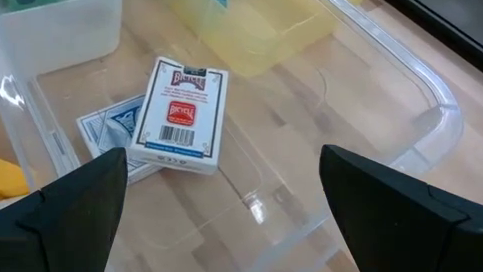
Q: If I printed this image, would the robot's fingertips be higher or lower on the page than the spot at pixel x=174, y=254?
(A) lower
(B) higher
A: B
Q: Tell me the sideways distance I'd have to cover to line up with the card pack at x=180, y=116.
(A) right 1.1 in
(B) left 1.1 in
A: B
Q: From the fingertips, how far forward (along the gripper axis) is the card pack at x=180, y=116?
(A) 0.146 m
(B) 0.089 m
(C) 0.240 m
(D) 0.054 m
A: A
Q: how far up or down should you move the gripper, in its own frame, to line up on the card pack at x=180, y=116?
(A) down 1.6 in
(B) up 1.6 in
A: A
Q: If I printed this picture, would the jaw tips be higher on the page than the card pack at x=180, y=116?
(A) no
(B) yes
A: A
